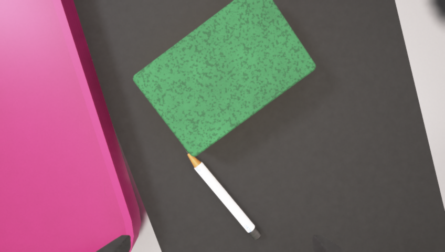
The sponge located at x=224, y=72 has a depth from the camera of 0.197 m.
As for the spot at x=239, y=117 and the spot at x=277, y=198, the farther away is the spot at x=277, y=198.
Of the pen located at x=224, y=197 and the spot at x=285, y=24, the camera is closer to the spot at x=285, y=24.
